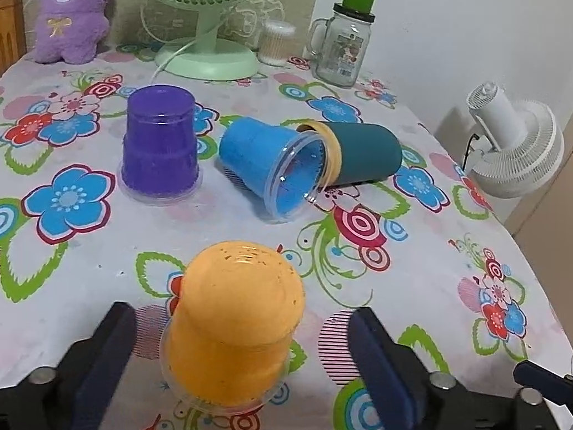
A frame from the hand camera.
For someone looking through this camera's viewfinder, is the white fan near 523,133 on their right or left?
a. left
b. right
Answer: b.
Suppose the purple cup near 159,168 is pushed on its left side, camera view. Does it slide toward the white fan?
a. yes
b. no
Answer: a.
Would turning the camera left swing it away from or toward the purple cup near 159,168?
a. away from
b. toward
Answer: b.
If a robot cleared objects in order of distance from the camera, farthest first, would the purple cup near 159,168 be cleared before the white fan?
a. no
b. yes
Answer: a.
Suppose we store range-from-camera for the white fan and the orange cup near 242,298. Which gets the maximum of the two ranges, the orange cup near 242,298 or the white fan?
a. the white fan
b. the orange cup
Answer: a.
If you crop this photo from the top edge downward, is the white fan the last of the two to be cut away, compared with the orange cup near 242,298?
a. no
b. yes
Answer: a.
